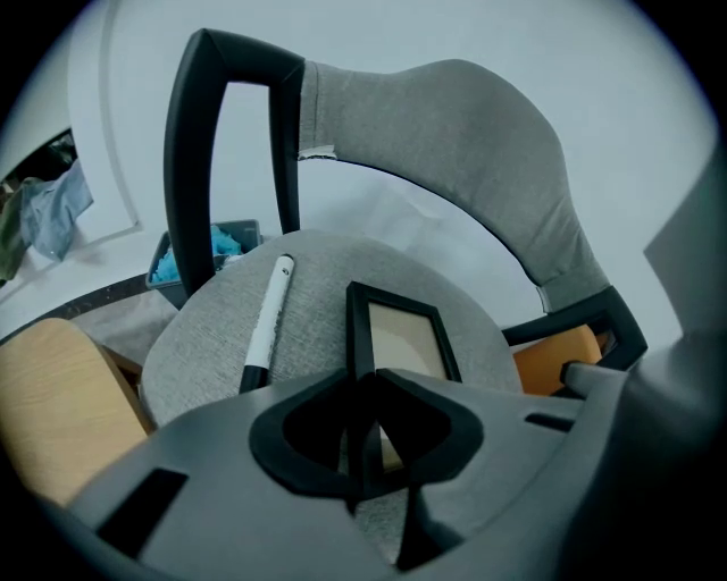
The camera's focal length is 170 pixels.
Q1. Do you see a white marker anywhere?
A1. Yes.

Q2. Measure the straight-line distance from point [269, 229] to the grey fabric chair seat at [216, 339]. (in meters) No need to be exact.
A2. 0.50

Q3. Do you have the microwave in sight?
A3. No.

